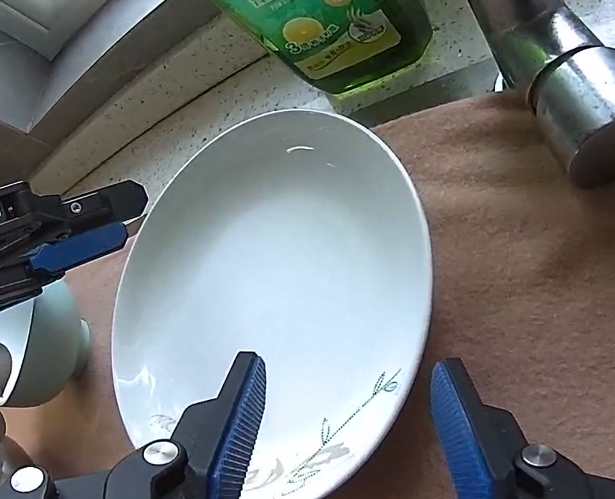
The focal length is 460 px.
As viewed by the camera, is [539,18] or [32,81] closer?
[539,18]

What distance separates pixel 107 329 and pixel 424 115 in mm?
248

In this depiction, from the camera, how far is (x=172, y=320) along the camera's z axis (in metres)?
0.243

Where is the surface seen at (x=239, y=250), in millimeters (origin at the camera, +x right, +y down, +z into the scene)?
(-35, 1, 236)

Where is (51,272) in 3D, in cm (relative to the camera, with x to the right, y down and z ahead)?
(-14.5, 1.3, 23.2)

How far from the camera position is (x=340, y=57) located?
239 millimetres

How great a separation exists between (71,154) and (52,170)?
0.155 ft

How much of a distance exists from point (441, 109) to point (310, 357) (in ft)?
0.397

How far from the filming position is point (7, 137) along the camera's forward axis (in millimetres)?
413

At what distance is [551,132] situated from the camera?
0.434 feet

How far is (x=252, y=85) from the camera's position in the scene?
0.336m

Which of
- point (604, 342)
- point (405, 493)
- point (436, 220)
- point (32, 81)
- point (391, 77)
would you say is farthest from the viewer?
point (32, 81)

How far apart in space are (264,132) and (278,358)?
4.19 inches

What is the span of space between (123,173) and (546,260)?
0.388 m

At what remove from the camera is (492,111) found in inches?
6.81

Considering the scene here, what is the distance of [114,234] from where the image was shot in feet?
0.821

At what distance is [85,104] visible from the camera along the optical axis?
38.8 centimetres

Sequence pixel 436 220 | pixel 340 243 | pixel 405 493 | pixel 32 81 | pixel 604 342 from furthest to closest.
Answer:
1. pixel 32 81
2. pixel 340 243
3. pixel 436 220
4. pixel 405 493
5. pixel 604 342

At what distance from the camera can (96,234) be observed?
0.243m

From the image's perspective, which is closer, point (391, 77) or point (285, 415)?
point (285, 415)

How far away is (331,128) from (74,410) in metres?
0.277

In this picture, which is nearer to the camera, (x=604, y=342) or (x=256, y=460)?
(x=604, y=342)

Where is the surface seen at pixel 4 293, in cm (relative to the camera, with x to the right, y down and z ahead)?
(-16.8, 2.4, 21.4)
